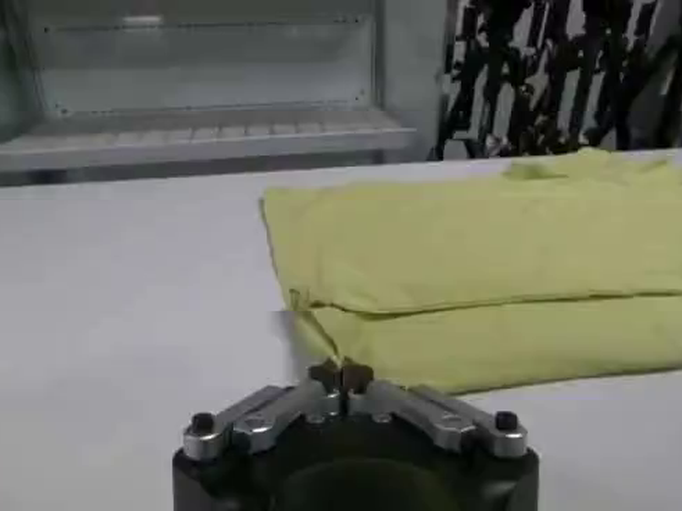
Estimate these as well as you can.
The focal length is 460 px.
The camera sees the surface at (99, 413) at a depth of 205 mm.
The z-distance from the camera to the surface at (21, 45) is 1075 mm.
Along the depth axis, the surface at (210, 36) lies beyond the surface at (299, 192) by 706 mm.
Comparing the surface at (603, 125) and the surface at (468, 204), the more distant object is the surface at (603, 125).
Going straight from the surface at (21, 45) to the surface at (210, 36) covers 458 mm.
